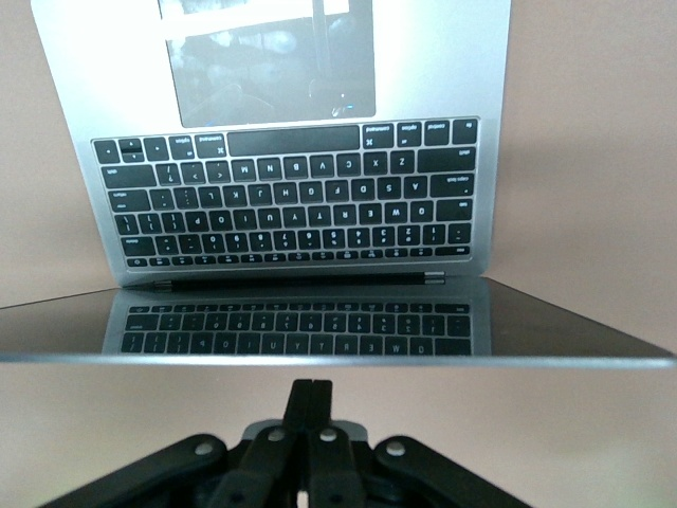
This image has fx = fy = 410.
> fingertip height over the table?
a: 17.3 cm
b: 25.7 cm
a
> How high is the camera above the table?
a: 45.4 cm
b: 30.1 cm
b
